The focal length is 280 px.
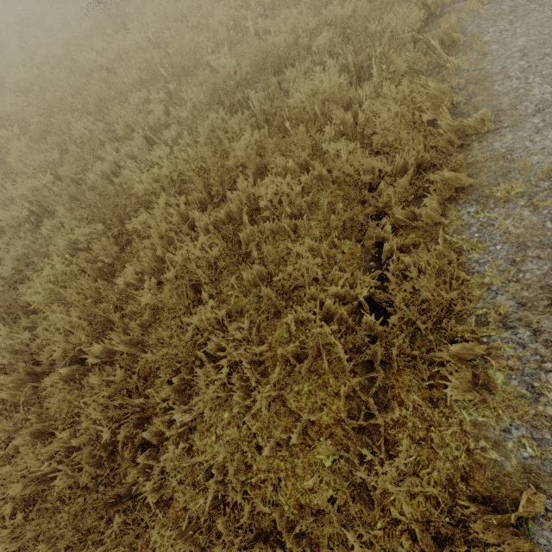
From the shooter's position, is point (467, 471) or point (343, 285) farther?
point (343, 285)

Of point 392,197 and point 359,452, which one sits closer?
point 359,452

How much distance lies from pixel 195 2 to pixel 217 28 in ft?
6.71

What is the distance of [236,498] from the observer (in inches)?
87.5

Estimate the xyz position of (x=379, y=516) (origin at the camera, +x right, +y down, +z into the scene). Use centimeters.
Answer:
(80, 186, 214)

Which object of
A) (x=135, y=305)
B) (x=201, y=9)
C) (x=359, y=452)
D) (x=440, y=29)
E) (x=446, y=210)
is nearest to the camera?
(x=359, y=452)

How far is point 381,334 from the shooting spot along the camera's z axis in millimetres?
2564

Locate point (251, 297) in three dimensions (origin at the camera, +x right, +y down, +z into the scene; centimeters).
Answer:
(-29, 26, 324)

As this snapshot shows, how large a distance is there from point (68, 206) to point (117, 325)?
2.23m

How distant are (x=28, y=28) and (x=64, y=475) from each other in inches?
553

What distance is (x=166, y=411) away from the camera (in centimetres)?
278

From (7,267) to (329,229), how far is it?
4402mm

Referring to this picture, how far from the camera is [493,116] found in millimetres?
2863

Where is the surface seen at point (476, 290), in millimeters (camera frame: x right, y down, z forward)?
(1784, 127, 2455)

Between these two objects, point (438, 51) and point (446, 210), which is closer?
point (446, 210)

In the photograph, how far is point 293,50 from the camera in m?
4.86

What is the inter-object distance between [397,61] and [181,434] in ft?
18.1

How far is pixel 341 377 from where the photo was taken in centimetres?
264

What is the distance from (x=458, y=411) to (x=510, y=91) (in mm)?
3454

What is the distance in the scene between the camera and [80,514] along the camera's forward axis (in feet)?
7.00

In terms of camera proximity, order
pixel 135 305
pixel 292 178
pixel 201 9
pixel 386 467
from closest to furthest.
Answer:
pixel 386 467 < pixel 135 305 < pixel 292 178 < pixel 201 9

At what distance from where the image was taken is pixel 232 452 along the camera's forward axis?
248 centimetres

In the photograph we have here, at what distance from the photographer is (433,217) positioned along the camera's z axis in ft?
9.62
